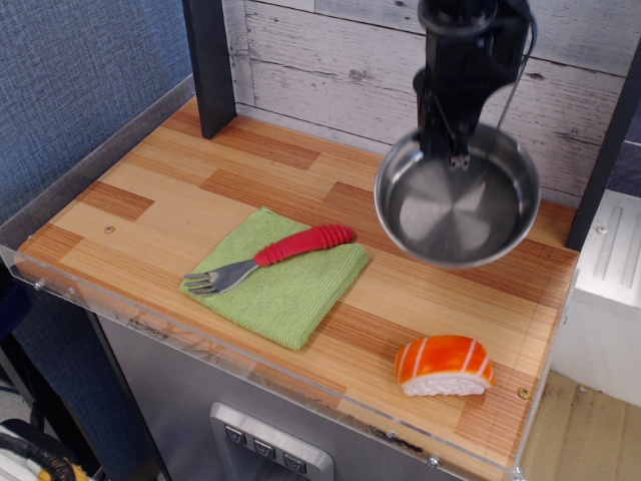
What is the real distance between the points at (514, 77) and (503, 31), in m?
0.04
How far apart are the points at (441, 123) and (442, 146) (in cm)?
3.3
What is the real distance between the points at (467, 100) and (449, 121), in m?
0.02
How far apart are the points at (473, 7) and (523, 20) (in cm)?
3.1
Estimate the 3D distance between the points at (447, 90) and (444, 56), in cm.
2.4
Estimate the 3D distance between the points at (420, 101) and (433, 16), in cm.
7.6
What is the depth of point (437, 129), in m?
0.36
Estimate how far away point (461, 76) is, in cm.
33.6
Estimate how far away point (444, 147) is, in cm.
38.9
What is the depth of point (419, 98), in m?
0.38
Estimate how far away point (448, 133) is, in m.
0.35
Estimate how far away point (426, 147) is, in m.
0.38
